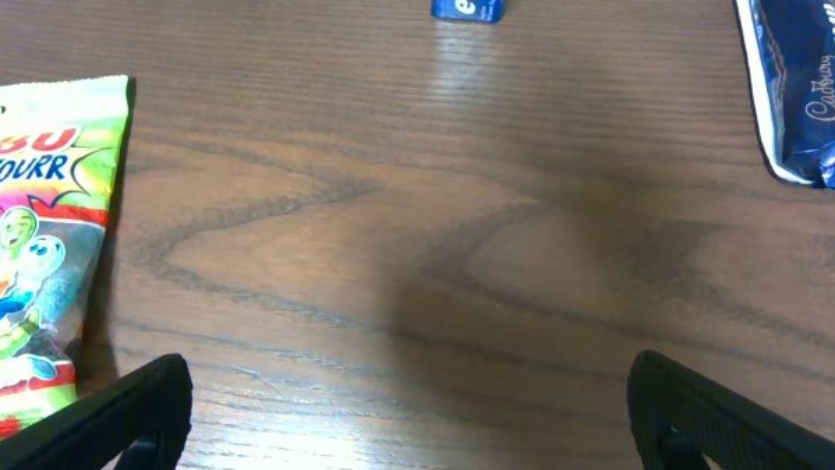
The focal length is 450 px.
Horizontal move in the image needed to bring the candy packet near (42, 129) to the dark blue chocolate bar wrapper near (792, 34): right.
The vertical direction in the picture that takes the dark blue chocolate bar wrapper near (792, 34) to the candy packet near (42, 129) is down.
